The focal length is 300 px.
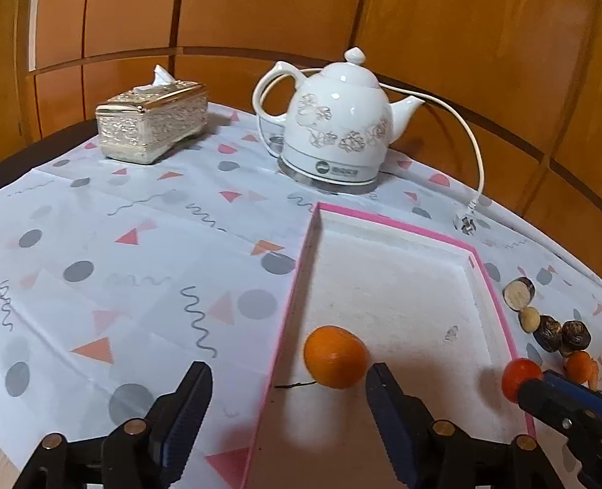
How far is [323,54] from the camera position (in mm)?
460

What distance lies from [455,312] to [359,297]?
0.327 feet

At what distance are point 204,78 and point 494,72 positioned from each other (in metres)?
0.55

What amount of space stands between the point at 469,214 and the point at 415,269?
0.17m

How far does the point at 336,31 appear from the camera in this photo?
42.7 centimetres

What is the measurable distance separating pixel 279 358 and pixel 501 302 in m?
0.26

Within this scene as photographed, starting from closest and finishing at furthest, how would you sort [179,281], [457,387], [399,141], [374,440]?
1. [374,440]
2. [457,387]
3. [179,281]
4. [399,141]

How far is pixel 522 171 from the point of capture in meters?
0.43

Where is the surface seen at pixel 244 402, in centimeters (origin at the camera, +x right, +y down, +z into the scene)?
(-3.4, 9.4, 16.2)

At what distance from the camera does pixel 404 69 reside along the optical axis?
42.6 centimetres

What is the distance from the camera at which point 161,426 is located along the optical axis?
0.07 metres

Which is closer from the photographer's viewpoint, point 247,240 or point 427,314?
point 427,314

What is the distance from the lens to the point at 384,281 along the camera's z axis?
272 millimetres

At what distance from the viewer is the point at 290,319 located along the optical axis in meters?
0.21

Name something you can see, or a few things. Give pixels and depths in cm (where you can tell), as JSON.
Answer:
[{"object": "red tomato", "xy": [520, 379], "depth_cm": 12.5}, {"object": "white floral kettle", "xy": [336, 138], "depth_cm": 36.0}, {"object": "gold tissue box", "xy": [153, 126], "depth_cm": 37.4}, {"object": "orange", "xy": [335, 357], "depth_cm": 16.1}, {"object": "pink-rimmed tray", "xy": [293, 301]}]

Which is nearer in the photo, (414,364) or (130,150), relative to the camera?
(414,364)

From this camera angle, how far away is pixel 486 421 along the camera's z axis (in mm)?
167

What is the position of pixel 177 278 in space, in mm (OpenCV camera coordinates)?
(-102, 26, 234)
